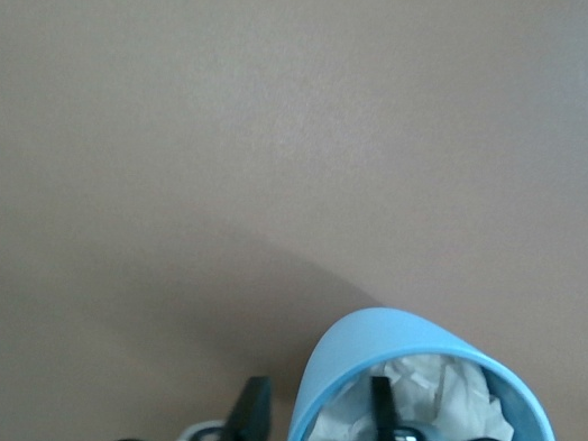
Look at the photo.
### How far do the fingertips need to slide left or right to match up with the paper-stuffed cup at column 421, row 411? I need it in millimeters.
right by 36 mm

